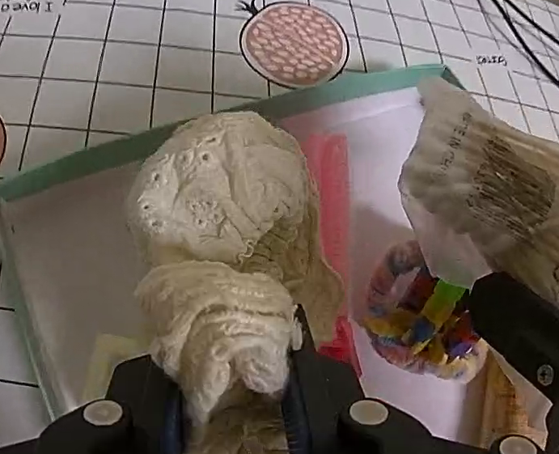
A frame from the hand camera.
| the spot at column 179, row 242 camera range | 11 cm |
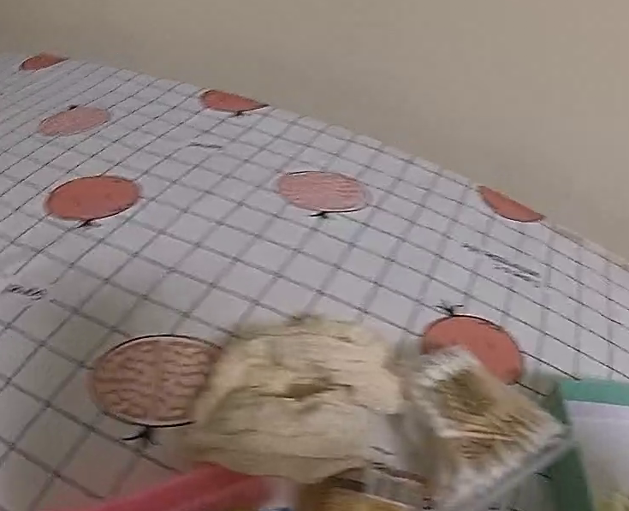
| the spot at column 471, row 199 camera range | 46 cm |
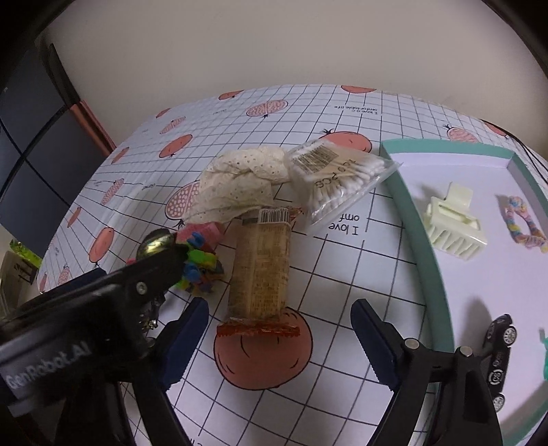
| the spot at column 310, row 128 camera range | 25 cm |
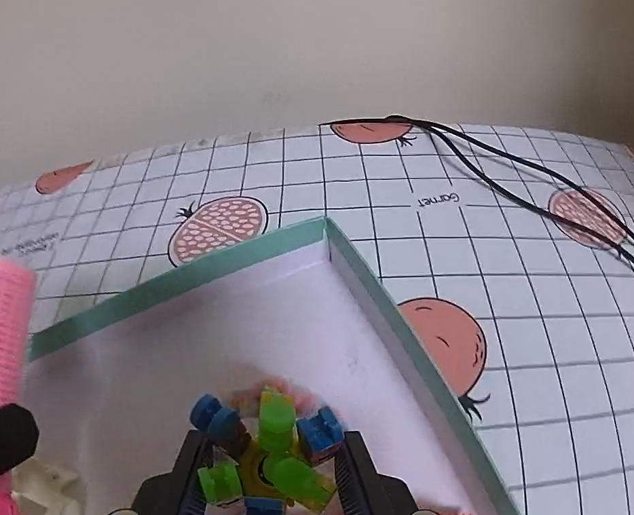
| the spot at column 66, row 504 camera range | 13 cm |
